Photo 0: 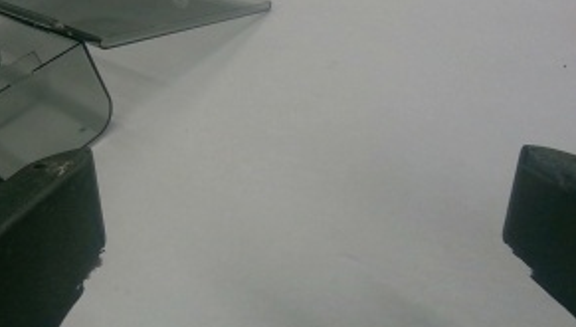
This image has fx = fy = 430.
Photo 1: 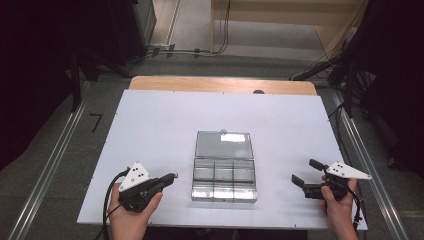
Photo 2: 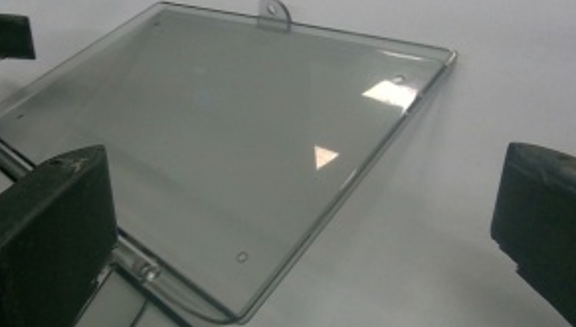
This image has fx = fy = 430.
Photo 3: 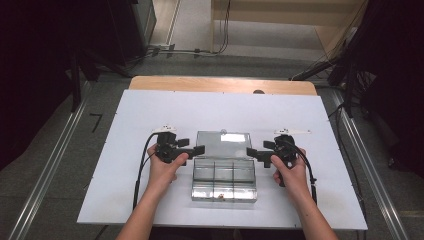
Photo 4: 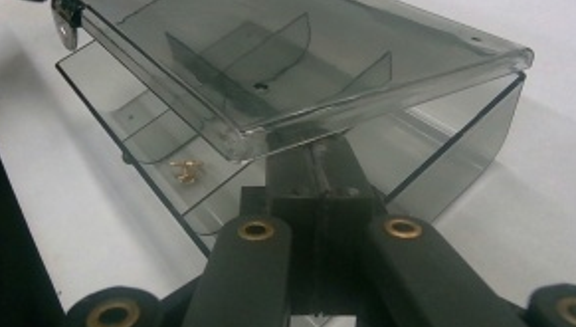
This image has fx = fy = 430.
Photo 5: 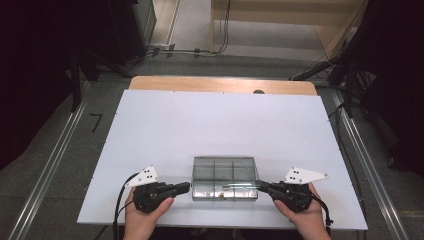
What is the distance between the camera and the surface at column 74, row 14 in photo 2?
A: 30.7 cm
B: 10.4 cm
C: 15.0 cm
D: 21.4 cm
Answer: A
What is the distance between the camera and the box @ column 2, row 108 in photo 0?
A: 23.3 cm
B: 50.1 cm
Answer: A
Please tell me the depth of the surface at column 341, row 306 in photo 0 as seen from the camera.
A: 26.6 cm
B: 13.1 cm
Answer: B
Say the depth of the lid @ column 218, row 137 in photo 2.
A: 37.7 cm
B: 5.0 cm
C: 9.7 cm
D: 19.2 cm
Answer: D
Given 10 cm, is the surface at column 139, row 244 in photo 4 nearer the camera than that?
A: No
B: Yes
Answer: A
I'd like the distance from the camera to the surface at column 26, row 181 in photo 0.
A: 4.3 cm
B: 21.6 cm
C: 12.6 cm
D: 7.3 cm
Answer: D
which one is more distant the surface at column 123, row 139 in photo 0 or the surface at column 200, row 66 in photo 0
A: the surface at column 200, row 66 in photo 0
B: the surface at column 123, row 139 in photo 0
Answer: A
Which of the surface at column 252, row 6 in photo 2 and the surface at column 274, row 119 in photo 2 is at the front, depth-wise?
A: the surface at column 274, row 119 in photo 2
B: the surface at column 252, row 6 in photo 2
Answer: A
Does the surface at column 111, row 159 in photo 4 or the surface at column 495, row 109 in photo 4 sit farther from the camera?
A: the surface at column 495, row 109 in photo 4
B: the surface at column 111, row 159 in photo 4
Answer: B
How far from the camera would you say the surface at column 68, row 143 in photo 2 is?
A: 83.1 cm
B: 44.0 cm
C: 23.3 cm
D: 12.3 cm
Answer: C
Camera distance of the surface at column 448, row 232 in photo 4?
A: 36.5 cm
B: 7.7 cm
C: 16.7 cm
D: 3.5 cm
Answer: C
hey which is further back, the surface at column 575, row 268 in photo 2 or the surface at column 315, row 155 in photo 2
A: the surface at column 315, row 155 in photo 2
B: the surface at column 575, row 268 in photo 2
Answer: A
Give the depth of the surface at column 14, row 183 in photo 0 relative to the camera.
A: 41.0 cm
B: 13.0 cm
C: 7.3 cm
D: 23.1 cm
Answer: C
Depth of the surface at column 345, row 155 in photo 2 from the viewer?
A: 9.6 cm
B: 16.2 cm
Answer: B
